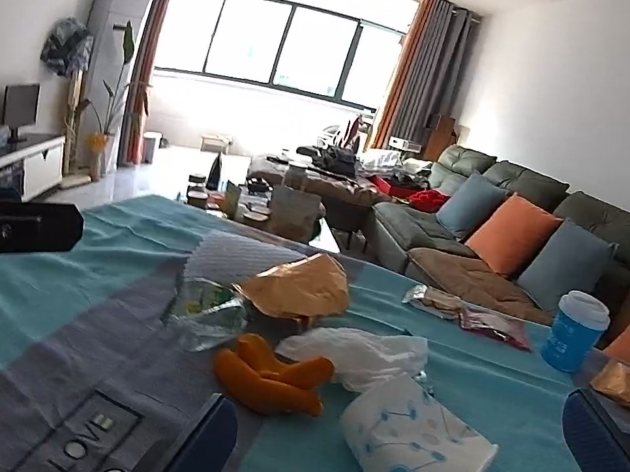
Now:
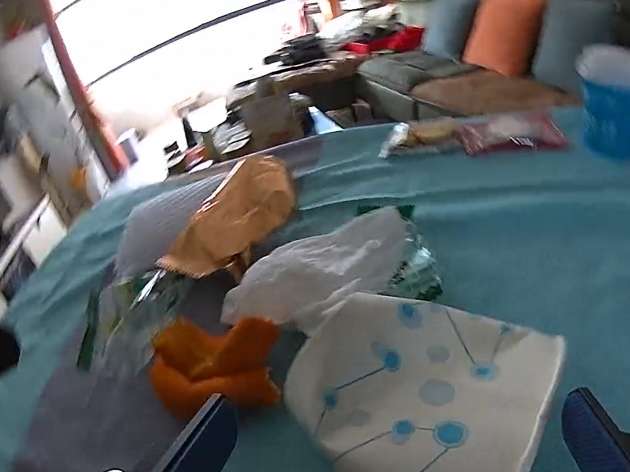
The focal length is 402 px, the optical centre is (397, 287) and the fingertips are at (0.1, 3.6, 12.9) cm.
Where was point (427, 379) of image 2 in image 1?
[426, 432]
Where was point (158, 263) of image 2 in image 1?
[234, 286]
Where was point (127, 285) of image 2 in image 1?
[215, 290]
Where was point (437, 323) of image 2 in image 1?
[435, 409]
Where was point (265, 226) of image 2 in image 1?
[328, 309]
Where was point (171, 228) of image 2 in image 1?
[245, 267]
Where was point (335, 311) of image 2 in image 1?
[387, 378]
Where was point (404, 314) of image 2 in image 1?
[423, 396]
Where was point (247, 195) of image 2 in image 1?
[322, 281]
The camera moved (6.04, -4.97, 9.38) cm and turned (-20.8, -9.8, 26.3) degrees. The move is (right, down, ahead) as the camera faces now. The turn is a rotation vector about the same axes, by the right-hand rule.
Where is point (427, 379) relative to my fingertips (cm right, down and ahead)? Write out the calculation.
Same point in image 1: (426, 432)
Lens distortion: small
Corrected for the turn = (426, 432) rotated by (20.8, 9.8, -26.3) degrees = (520, 245)
Parallax in y = 245 - 379 = -134 px
Pixels from centre = 245 - 287 = -42 px
Depth = (focal length * move down - pixels from centre * move ahead) / parallax = (402 * (-4.97) - (-42) * 9.38) / (-134) = (-1997.94 - (-393.96)) / (-134) = -1603.98 / (-134) = 12.0 cm
Right of the camera = (x - centre x) * depth / focal length = (427 - 397) * 12.0 / 402 = 0.9 cm
Down from the camera = (y - centre y) * depth / focal length = (379 - 287) * 12.0 / 402 = 2.7 cm
Offset = (right, down, depth) - fingertips = (0.9, 2.7, 12.0) - (0.1, 3.6, 12.9) = (0.8, -0.9, -0.9) cm
Would closing now pinch that exact spot? maybe
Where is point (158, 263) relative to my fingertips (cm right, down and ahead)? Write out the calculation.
Same point in image 1: (234, 286)
Lens distortion: too large to triangulate
Depth by eye ~ 23.1 cm
Right of the camera ~ -15.8 cm
Down from the camera ~ -1.6 cm
Offset = (right, down, depth) - fingertips = (-15.8, -1.6, 23.1) - (0.1, 3.6, 12.9) = (-15.9, -5.2, 10.2) cm
Would closing now pinch that exact spot? no
